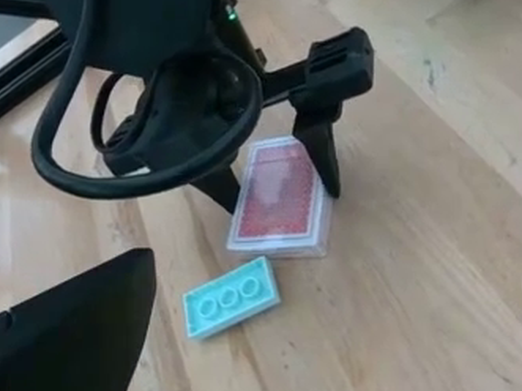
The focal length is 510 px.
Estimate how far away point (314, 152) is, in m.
0.323
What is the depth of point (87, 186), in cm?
21.6
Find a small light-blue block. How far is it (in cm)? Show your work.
Location: (234, 297)
Edge pixels: (184, 322), (273, 277)
Size in pixels = sqrt((273 - 184)**2 + (322 - 277)**2) = 100 px
True size ~ 6.7 cm
Distance from the camera = focal length * true size / size in pixels = 510 * 6.7 / 100 = 34.2 cm
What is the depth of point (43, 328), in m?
0.069
